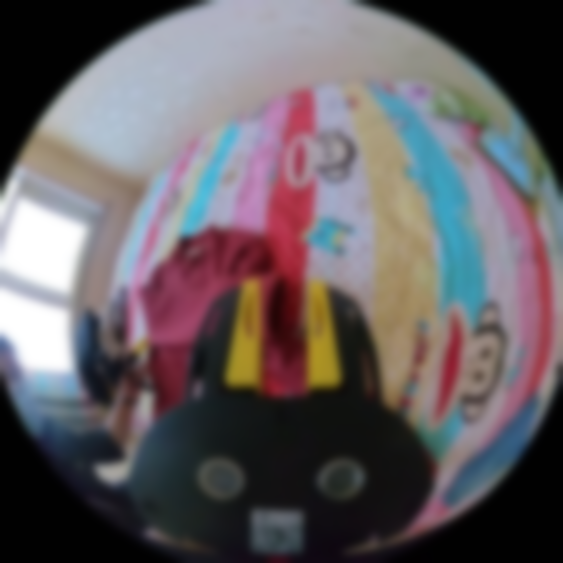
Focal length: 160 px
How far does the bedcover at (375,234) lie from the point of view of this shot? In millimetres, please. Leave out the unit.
226
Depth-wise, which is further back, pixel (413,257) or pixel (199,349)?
pixel (413,257)
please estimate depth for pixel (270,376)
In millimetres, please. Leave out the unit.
241
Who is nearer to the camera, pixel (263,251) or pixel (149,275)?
pixel (263,251)
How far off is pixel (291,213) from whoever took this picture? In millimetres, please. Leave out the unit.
296
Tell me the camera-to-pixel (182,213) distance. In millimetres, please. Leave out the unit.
485
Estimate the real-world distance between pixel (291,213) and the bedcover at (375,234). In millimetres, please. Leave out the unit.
158
